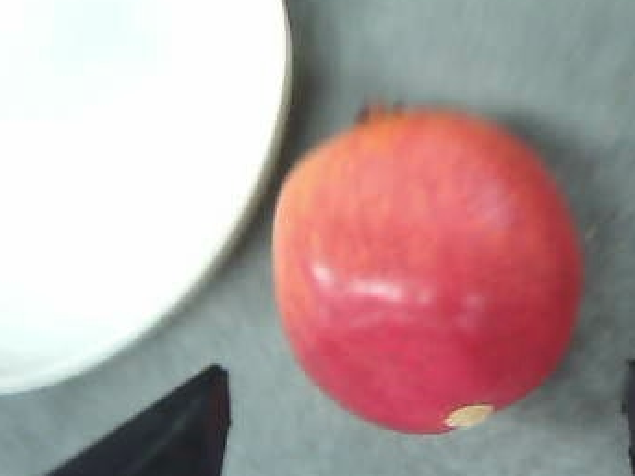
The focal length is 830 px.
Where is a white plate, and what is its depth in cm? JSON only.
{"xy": [61, 111], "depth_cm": 32.6}
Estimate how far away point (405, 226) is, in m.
0.178
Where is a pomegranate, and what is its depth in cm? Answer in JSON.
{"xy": [427, 253], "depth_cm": 17.6}
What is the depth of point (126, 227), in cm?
29.5
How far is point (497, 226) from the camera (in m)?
0.181
